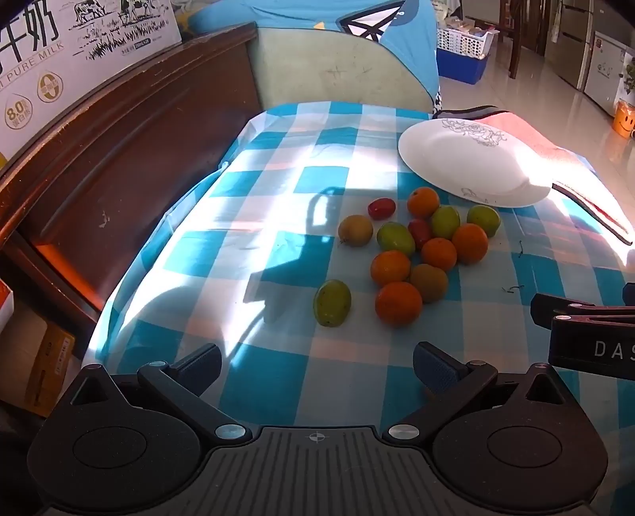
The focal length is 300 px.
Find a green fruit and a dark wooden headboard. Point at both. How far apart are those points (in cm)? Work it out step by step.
Green fruit: at (331, 301), depth ≈ 20.6 cm
Dark wooden headboard: at (82, 199), depth ≈ 18.4 cm
Offset across the image ≈ 22.2 cm
Depth offset = 20.6 - 18.4 = 2.2 cm
Distance = sqrt(offset across the image^2 + depth offset^2) = sqrt(22.2^2 + 2.2^2) = 22.3 cm
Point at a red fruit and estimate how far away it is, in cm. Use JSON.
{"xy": [384, 206], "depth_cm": 26.9}
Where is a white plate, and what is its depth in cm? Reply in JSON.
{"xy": [470, 160], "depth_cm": 32.2}
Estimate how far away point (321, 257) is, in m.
0.258
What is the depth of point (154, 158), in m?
0.263
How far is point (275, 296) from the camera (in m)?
0.241
